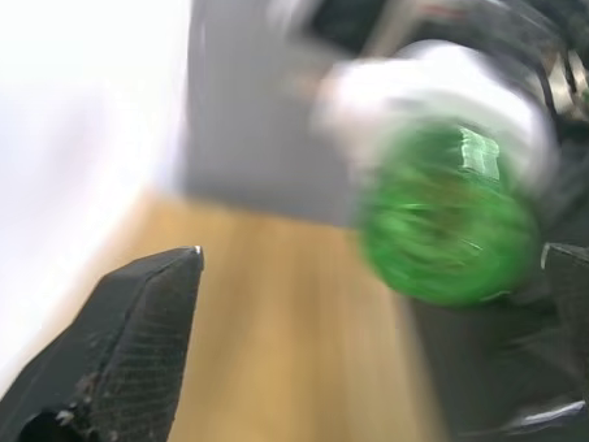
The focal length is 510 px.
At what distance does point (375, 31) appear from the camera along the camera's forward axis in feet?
0.774

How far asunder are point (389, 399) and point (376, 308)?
0.108 meters

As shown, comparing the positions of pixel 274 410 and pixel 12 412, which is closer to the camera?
pixel 12 412

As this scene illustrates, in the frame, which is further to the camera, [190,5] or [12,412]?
[190,5]

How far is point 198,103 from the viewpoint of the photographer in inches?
27.63

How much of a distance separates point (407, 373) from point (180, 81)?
47.6cm

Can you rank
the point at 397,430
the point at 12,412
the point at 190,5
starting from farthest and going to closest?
1. the point at 190,5
2. the point at 397,430
3. the point at 12,412

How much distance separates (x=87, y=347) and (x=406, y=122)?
4.11 inches

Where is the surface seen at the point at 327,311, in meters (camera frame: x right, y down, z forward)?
(0.030, 0.085, 0.481)

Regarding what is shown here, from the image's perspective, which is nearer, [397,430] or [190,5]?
[397,430]

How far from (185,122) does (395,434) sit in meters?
0.504

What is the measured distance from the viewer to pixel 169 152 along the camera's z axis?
2.362 ft

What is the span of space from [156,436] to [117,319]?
0.070 ft

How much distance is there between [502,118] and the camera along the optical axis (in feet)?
0.459

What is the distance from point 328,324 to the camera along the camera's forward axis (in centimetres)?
46.5

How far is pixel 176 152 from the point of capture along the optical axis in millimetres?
730

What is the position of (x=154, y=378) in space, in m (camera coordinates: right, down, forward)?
(-0.021, 0.023, 0.077)

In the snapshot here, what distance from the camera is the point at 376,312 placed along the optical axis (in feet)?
1.588

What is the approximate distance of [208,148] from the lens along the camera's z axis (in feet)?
2.429

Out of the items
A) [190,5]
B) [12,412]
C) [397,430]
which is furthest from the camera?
[190,5]

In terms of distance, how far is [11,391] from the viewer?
0.204 ft

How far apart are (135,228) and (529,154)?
0.495m

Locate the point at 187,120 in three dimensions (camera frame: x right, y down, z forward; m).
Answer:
(-0.145, -0.138, 0.714)
